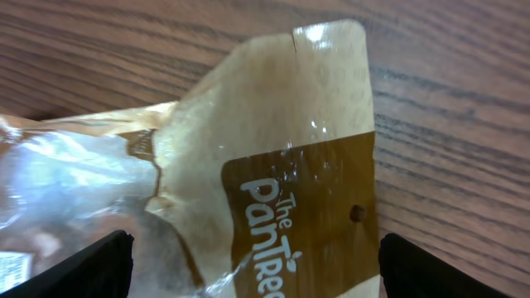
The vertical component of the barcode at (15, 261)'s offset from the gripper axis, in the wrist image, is 0.039m down.
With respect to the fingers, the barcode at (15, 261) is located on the left.
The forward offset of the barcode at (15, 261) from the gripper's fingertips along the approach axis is 0.027m.
